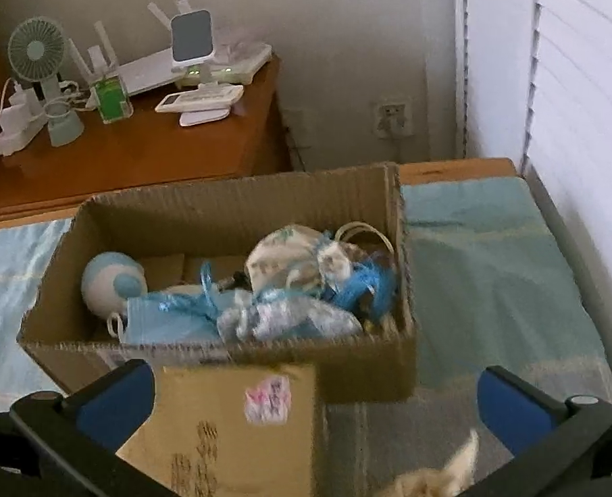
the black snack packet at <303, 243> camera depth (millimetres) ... not visible
